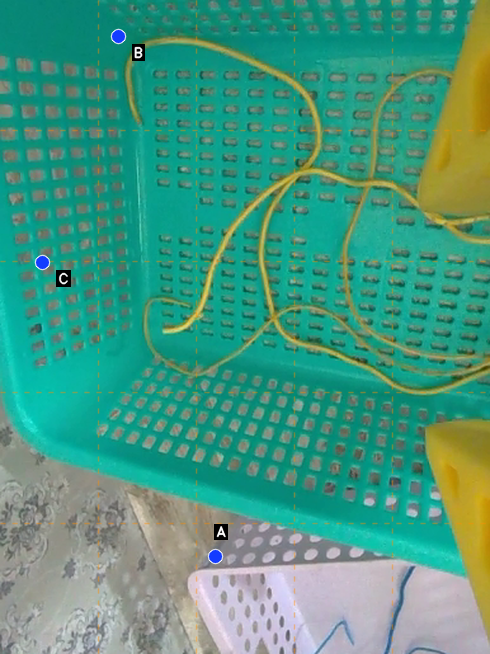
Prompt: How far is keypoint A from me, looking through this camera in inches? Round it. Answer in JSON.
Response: {"value_in": 13}

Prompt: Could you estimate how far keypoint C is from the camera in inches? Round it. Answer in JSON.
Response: {"value_in": 11}

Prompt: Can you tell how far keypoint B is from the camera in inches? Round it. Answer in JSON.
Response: {"value_in": 11}

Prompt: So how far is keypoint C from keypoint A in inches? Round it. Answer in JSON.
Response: {"value_in": 9}

